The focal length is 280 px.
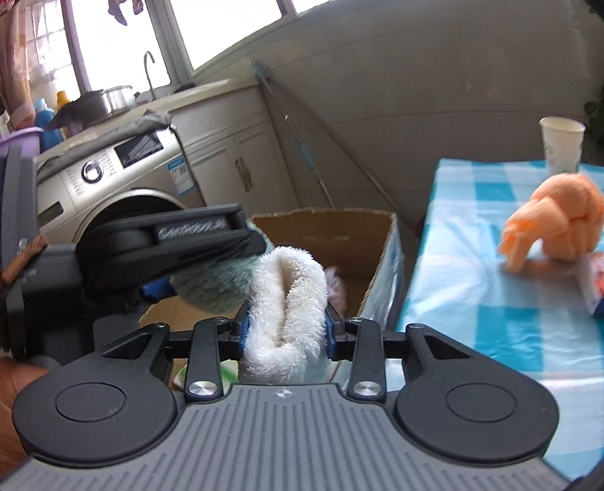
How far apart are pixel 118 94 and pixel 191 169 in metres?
0.352

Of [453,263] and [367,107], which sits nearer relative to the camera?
[453,263]

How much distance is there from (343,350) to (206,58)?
1525 mm

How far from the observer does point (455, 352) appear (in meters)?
0.067

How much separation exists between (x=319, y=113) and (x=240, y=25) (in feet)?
1.884

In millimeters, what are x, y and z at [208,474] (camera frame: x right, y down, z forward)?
(-13, 39, 32)

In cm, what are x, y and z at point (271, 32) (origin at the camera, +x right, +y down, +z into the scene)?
(-6.2, -81.9, 90.0)

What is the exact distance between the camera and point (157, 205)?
2.353 feet

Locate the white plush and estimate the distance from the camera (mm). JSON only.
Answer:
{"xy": [287, 302], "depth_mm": 114}

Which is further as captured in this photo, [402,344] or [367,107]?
[367,107]

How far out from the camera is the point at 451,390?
0.050m

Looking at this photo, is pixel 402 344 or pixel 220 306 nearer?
pixel 402 344

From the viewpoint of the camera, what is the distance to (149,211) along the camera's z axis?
710 mm

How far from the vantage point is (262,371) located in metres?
0.092

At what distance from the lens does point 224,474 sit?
3.3cm

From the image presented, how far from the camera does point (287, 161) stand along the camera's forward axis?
1208 millimetres

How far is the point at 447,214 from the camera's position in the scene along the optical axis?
0.268 m

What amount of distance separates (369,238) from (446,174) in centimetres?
16.1
